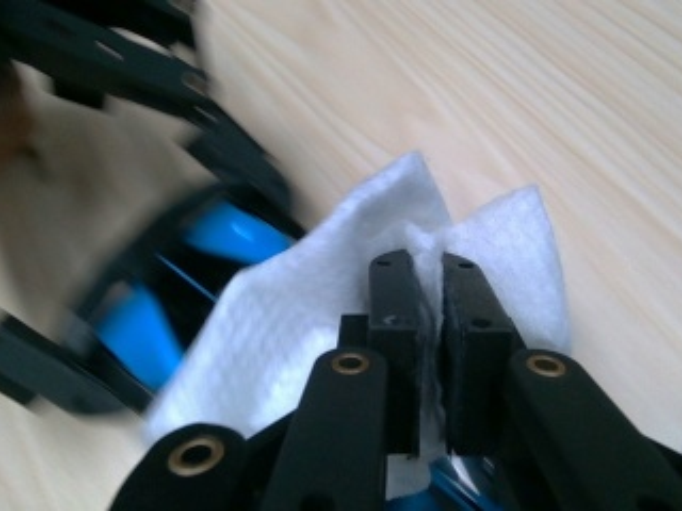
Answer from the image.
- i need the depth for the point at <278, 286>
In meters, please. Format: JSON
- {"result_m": 0.092}
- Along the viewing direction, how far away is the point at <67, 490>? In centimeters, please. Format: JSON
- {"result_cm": 13.6}
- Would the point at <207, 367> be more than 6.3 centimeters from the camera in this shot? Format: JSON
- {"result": true}
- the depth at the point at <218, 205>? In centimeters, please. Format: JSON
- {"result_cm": 14.0}
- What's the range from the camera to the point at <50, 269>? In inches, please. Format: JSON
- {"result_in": 6.7}
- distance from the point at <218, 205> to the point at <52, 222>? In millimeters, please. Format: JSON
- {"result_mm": 82}
